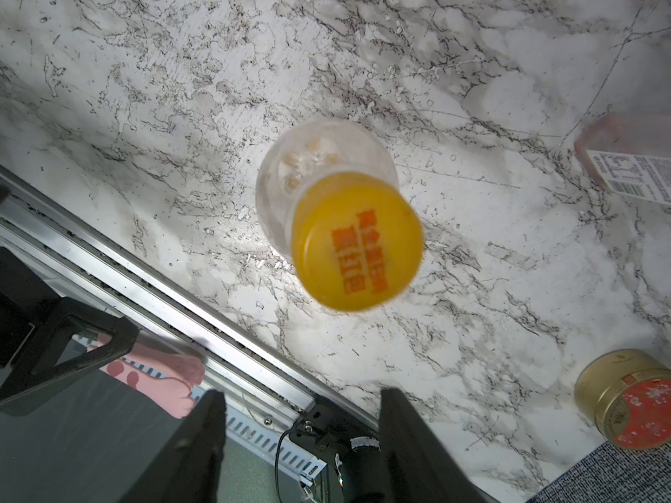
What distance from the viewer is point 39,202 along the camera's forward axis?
282 millimetres

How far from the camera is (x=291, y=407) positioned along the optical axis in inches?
15.37

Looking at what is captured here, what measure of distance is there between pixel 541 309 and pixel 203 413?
38.8 cm

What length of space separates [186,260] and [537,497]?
60.5cm

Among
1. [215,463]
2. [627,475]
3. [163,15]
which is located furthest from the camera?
[627,475]

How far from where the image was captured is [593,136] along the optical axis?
29.2 centimetres

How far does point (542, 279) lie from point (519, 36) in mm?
224

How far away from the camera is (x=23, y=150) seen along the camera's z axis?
0.865ft

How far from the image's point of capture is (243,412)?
1.262 feet

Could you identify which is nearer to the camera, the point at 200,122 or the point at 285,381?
the point at 200,122

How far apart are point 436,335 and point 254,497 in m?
0.325

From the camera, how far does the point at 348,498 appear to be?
1.235ft

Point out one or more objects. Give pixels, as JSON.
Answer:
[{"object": "orange-yellow cap", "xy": [357, 244]}]

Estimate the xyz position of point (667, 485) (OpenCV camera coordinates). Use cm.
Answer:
(40.2, 26.5, 43.9)

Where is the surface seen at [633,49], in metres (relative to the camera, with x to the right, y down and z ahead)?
(0.256, -0.163, 0.287)

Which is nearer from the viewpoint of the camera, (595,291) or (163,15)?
(163,15)

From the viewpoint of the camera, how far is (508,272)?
1.150ft

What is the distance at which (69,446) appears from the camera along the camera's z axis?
0.386 metres
